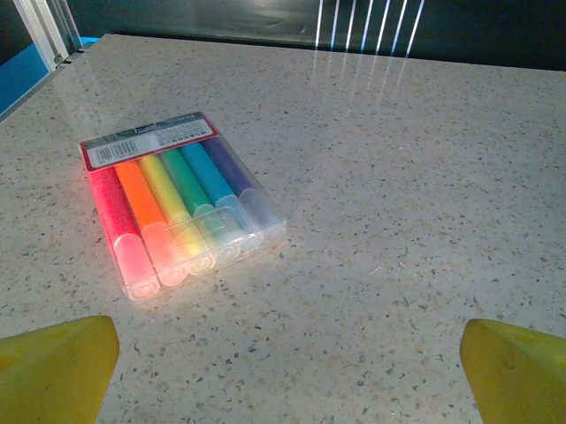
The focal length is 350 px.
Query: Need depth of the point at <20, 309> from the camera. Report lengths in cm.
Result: Somewhere near 17.6 cm.
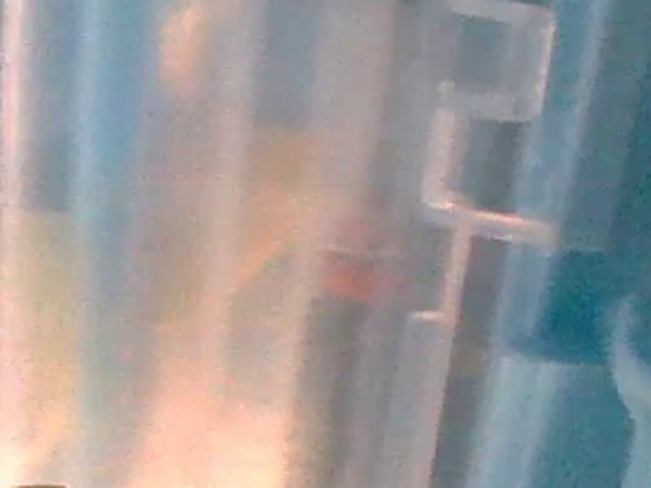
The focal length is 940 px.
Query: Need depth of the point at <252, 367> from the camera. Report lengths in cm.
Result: Somewhere near 10.1 cm.
